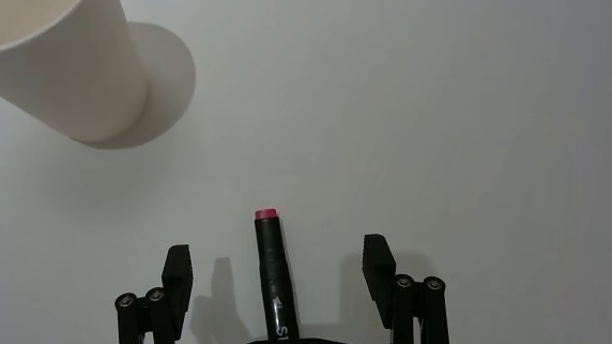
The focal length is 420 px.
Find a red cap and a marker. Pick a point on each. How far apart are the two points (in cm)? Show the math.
Red cap: pixel (263, 213), depth ≈ 23.4 cm
Marker: pixel (275, 278), depth ≈ 21.7 cm
Gap across the image ≈ 3.0 cm
Depth gap = 23.4 - 21.7 = 1.7 cm
Distance = √(gap across the image² + depth gap²) = √(3.0² + 1.7²) = 3.4 cm
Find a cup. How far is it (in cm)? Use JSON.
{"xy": [26, 15], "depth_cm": 22.6}
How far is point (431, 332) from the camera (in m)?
0.130
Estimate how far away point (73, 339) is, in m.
0.219
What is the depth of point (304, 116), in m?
0.268
